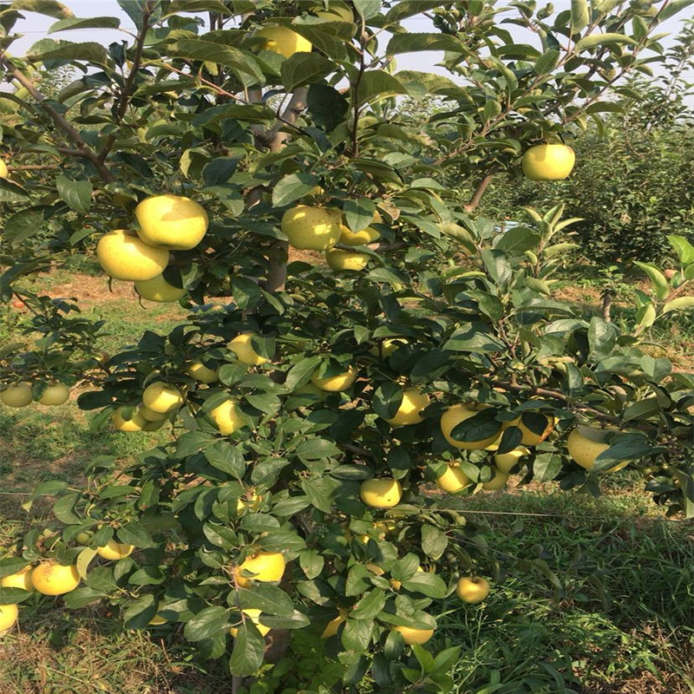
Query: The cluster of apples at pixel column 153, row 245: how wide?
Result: 120 mm
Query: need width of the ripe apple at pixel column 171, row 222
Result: 80 mm
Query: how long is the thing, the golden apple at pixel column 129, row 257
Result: 81 mm
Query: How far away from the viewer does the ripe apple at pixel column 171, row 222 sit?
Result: 1037 mm
